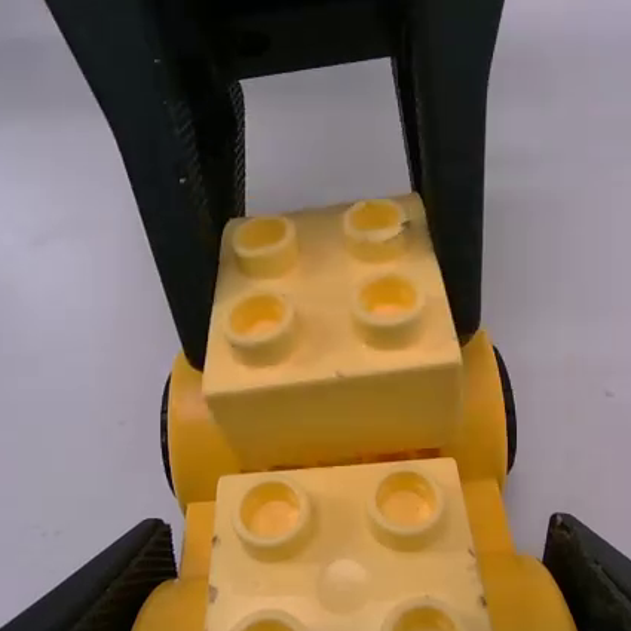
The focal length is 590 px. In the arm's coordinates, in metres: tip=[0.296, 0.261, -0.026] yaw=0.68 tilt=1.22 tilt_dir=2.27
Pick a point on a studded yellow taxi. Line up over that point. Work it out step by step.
Studded yellow taxi: pixel (339, 420)
Where the gripper would land: (356, 550)
Offset right in the image: about -0.001 m
Offset up in the image: about 0.006 m
Image right, in the arm's axes = (cos(yaw), sin(yaw)) = (cos(0.68), sin(0.68)) = (0.778, 0.629)
Image up, in the arm's axes = (-sin(yaw), cos(yaw)) = (-0.629, 0.778)
Move = offset right * image right + offset up * image up = -0.001 * (0.778, 0.629) + 0.006 * (-0.629, 0.778) = (-0.005, 0.004) m
New position = tip + move = (0.296, 0.261) + (-0.005, 0.004) = (0.291, 0.265) m
Distance to move = sqrt((-0.005)^2 + 0.004^2) = 0.006 m
Lined up already (within 0.02 m)? 0.006 < 0.02, so yes
